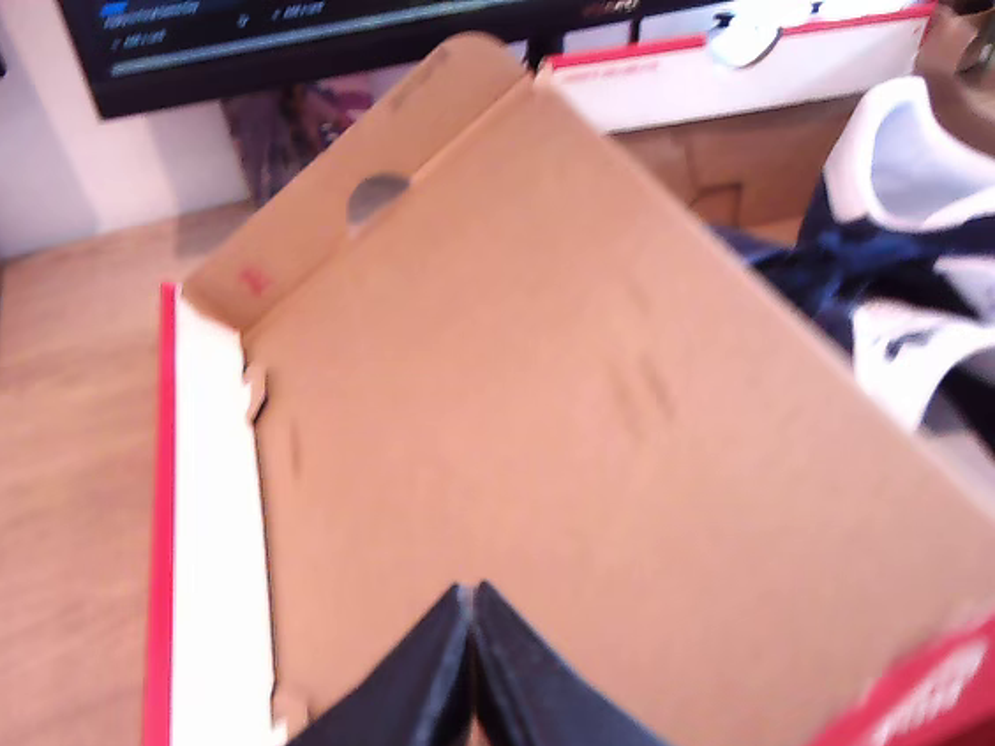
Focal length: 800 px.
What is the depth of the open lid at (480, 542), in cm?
24.6
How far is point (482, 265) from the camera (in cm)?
32.6
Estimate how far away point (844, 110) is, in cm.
43.2
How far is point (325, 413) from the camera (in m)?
0.339
